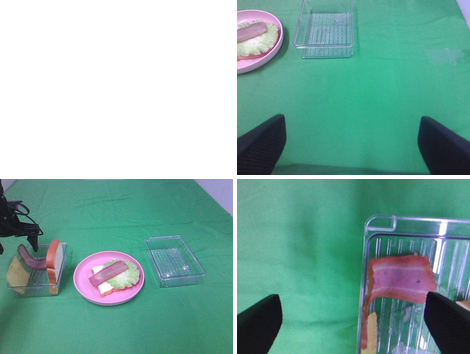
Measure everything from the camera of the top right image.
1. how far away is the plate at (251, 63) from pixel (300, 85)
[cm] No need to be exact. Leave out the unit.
10
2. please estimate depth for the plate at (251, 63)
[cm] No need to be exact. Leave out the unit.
42
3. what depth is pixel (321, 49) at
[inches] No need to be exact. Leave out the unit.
18
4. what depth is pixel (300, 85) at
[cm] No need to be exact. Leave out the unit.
43
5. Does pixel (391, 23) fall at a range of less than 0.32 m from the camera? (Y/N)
N
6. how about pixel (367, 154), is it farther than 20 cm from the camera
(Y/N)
Y
